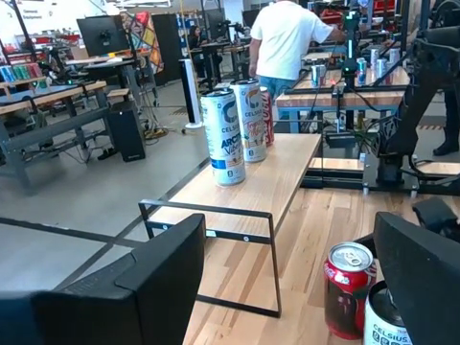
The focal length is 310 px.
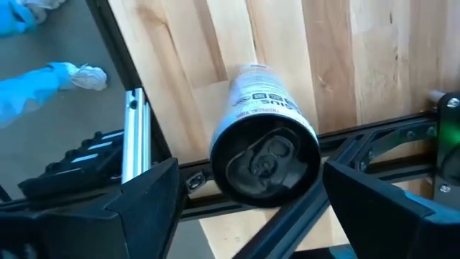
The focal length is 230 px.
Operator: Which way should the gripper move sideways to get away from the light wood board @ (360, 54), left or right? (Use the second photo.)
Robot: Left.
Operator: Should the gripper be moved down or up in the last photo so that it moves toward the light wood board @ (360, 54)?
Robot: Up.
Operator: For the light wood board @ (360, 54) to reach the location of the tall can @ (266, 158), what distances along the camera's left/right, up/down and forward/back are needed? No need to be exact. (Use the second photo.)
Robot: 113 mm to the left; 91 mm down; 123 mm back.
